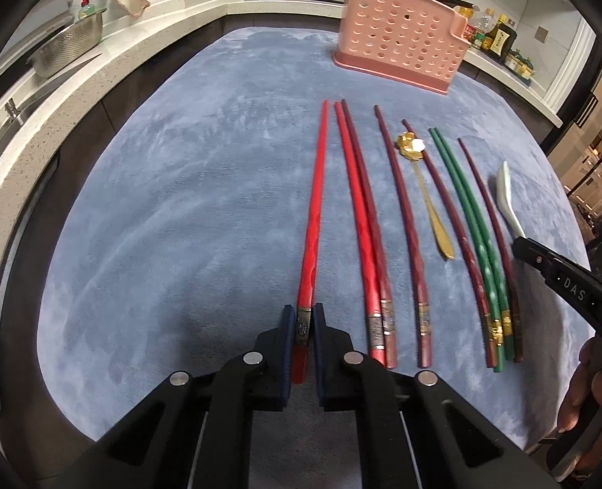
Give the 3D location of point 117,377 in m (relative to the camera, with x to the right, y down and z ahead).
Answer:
(-0.112, 0.080, 0.098)

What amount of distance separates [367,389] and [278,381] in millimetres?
29

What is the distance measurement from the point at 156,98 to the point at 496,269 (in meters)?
0.388

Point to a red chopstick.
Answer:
(357,213)

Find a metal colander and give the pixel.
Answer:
(67, 52)

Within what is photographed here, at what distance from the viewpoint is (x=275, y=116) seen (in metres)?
0.196

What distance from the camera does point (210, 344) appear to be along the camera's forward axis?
0.377 ft

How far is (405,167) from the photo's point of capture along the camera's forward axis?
0.182 metres

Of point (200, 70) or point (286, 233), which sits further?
point (200, 70)

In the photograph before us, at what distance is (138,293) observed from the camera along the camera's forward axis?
0.400 feet

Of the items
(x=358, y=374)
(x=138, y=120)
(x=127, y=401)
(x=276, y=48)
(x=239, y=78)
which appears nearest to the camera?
(x=358, y=374)

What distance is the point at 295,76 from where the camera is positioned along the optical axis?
0.779 feet

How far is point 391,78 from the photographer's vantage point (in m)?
0.264

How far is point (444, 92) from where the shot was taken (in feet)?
0.892

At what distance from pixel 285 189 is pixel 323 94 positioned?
14.1cm

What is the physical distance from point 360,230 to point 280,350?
3.60 inches

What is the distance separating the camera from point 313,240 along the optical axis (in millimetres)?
144

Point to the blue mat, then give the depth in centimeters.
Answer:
[184,228], 14.2 centimeters

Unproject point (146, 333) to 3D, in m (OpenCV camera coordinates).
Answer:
(-0.090, 0.052, 0.113)

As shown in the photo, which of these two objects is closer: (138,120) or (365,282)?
(365,282)
